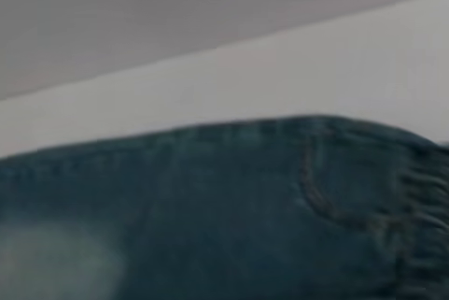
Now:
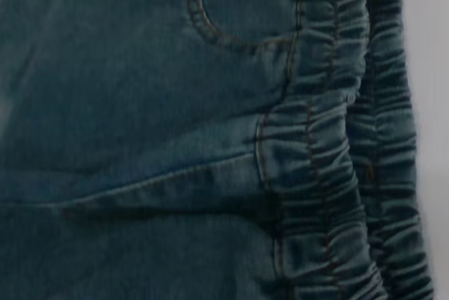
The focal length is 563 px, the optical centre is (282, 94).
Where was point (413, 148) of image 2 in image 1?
out of view
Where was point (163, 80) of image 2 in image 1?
[276, 249]
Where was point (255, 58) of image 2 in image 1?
[366, 235]
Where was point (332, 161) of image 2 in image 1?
out of view
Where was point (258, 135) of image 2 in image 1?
out of view
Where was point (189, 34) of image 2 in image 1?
[300, 205]
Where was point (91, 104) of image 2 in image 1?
[205, 266]
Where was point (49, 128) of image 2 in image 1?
[163, 287]
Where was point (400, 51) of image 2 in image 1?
out of view
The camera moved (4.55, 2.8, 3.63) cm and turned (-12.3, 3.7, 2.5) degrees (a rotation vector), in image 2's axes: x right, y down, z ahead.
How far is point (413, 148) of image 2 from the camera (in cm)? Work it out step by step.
In image 1: out of view, so can't triangulate
Depth by eye ≈ 26.8 cm
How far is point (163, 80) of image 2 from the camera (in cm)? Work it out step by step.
In image 1: (276, 249)
Lens distortion: small
With the camera's turn undone = (276, 249) rotated by (12.3, -3.7, -2.5) degrees = (244, 126)
Parallax in x = 244 − 163 = 81 px
Pixels from centre = 244 − 282 = -38 px
Depth = (focal length × move right − pixels from centre × move ahead) / parallax = (563 × 4.55 − (-38) × 3.63) / 81 = (2561.65 − (-137.94)) / 81 = 2699.59 / 81 = 33.3 cm
